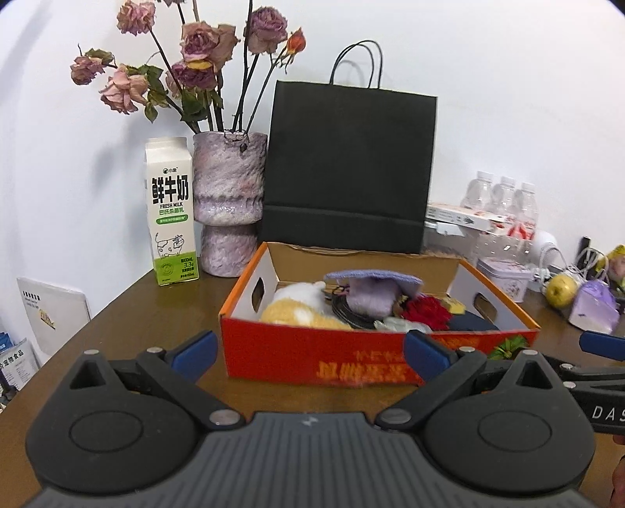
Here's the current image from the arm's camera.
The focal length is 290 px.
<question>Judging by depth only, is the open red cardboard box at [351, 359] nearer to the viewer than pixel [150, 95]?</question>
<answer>yes</answer>
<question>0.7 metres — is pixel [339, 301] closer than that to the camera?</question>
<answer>yes</answer>
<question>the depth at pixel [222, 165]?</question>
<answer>About 0.407 metres from the camera.</answer>
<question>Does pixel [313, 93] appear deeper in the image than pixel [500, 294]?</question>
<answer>yes</answer>
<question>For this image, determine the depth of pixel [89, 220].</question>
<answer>Roughly 0.575 metres.</answer>
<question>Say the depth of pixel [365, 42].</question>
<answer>Pixel [365, 42] sits about 0.439 metres away.</answer>
